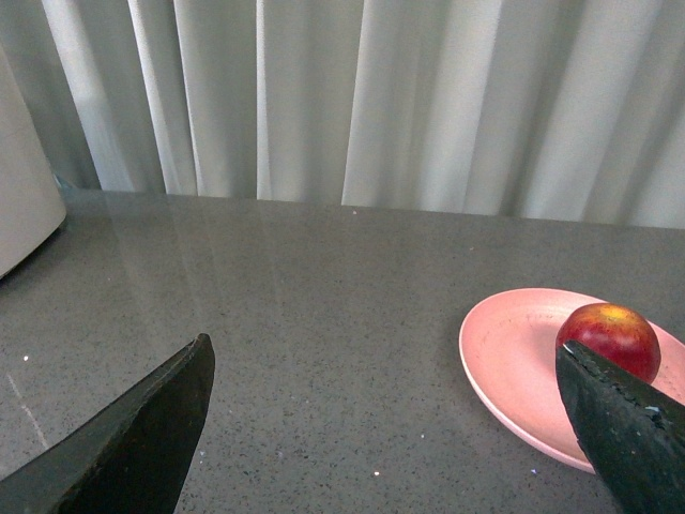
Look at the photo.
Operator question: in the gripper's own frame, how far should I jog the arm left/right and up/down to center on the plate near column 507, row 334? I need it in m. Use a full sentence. Aligning the claw with the plate near column 507, row 334 in the tool frame takes 0.169 meters right and 0.224 meters down.
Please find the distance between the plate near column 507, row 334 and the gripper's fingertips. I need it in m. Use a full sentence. The distance from the fingertips to the plate near column 507, row 334 is 0.395 meters.
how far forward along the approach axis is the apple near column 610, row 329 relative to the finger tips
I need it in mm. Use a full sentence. Along the tool axis, the apple near column 610, row 329 sits beyond the tool tip by 204 millimeters.
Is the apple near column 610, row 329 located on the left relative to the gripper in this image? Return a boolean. false
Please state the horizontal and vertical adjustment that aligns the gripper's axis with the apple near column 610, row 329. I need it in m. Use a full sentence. To center the apple near column 610, row 329 on the tool axis, the gripper moves 0.219 meters right and 0.158 meters down.
